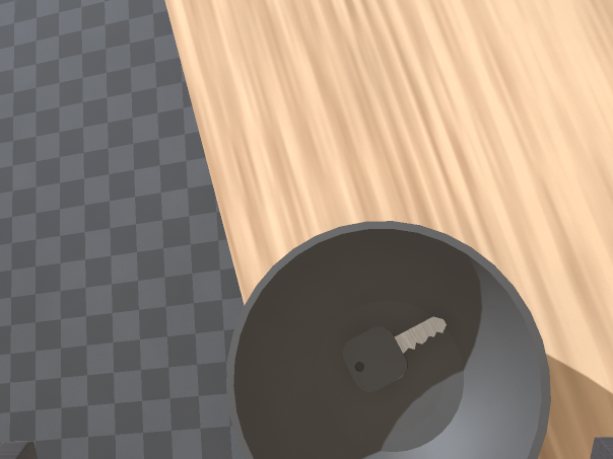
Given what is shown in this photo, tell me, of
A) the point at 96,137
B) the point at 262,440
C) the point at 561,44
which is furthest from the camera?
the point at 96,137

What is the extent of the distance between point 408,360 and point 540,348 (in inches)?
2.30

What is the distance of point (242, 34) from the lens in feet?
0.98

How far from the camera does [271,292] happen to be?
236mm

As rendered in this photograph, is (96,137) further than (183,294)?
Yes

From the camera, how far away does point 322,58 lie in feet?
0.94

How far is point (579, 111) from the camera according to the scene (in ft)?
0.83

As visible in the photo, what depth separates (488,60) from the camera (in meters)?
0.27

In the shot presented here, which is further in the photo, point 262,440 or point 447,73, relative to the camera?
point 447,73

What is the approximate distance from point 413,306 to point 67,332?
0.17 meters

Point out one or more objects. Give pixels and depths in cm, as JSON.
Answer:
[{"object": "bowl", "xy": [446, 384], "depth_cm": 24.2}]

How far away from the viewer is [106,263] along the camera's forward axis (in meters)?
0.29

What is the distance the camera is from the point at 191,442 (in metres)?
0.27

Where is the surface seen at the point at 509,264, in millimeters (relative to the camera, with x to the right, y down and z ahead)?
(85, 15, 249)

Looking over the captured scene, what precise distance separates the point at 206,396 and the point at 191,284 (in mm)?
52

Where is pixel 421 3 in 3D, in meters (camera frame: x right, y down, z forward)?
(0.054, -0.106, 0.280)

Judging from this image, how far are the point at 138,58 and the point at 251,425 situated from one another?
0.20 meters

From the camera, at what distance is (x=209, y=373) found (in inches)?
10.66
